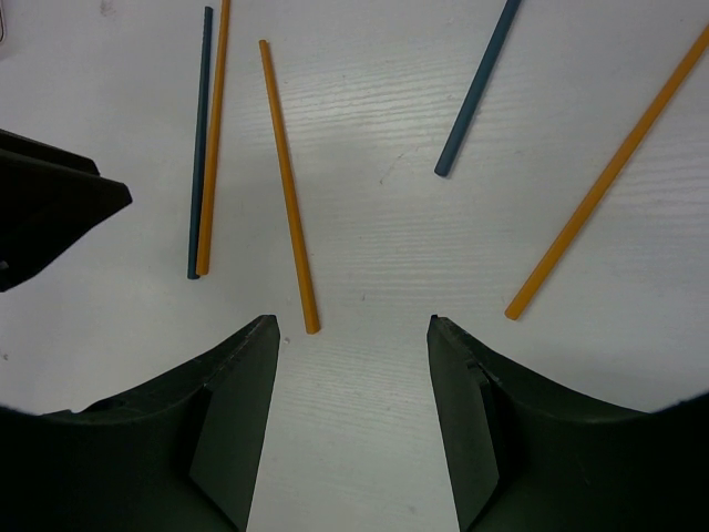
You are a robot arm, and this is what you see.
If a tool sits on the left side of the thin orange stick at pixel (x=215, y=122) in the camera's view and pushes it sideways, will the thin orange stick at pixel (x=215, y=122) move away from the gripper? No
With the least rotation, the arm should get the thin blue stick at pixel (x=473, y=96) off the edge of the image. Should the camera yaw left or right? Left
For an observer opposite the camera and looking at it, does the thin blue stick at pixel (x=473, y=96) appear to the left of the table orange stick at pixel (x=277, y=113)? Yes
